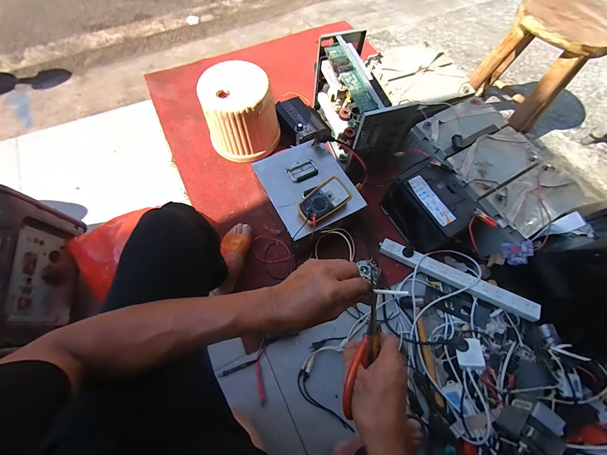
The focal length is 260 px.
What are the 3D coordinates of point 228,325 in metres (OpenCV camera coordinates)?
(-0.095, 0.124, 0.329)

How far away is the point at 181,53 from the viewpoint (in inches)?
52.63

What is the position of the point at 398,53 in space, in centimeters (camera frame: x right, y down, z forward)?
(40.5, -74.1, 110.5)

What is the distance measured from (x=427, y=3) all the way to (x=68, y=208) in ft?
7.149

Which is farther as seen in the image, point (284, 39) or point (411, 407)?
point (284, 39)

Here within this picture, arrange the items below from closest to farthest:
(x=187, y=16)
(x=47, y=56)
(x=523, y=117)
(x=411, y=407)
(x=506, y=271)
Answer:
(x=411, y=407)
(x=506, y=271)
(x=523, y=117)
(x=47, y=56)
(x=187, y=16)

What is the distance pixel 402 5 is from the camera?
1.604 m

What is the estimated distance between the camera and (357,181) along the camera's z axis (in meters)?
0.944

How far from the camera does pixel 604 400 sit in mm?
699

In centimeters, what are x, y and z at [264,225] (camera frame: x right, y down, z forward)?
(-14.0, -0.6, 93.3)

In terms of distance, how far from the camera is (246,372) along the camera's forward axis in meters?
0.779

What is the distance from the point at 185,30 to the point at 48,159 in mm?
1007

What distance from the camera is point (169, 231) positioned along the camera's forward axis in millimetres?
437

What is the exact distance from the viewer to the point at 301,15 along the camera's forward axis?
150.3 cm

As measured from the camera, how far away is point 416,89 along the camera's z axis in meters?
0.983

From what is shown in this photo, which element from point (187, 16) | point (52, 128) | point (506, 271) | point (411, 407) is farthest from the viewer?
point (187, 16)

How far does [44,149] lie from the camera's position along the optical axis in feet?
3.370

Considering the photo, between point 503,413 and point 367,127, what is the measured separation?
0.882 m

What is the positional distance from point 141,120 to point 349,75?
878mm

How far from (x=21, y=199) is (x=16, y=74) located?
109.4cm

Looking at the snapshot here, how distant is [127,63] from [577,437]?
2264mm

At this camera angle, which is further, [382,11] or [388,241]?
[382,11]

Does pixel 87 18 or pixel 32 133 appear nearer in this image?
pixel 32 133
